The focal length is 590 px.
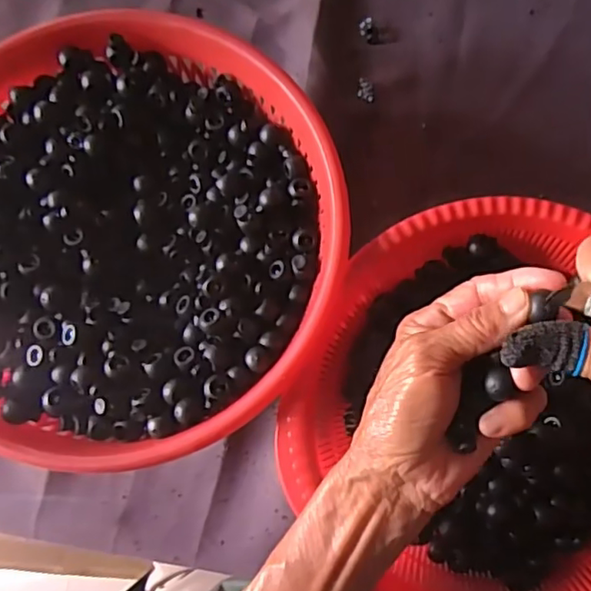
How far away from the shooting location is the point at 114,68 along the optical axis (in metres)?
0.379

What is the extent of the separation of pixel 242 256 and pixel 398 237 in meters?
0.096

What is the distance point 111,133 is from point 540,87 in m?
0.301

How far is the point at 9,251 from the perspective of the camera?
14.26 inches

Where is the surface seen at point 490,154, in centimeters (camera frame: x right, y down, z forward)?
(14.3, -10.1, 41.3)

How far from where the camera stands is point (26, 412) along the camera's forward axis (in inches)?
13.71

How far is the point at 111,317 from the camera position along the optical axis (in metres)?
0.355

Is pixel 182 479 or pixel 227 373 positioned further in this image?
pixel 182 479

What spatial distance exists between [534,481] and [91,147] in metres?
0.331

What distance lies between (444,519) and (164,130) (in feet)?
0.953

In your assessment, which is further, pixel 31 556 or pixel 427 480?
pixel 31 556

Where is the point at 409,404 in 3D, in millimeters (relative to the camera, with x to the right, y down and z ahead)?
(51, 48, 252)

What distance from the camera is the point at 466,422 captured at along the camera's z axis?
0.850ft

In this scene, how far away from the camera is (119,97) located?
0.375 meters

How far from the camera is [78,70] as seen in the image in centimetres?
38.0

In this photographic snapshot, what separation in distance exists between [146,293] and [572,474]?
0.279 meters

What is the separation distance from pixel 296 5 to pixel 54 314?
0.287 m

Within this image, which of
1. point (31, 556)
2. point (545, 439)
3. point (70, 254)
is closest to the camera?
point (545, 439)

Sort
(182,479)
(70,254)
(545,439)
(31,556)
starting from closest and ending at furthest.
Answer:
1. (545,439)
2. (70,254)
3. (182,479)
4. (31,556)

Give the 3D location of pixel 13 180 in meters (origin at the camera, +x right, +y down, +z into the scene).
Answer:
(-0.159, -0.066, 0.366)

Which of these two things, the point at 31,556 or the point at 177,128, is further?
the point at 31,556

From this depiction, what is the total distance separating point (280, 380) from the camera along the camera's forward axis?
1.053 ft

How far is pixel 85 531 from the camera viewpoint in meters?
0.416
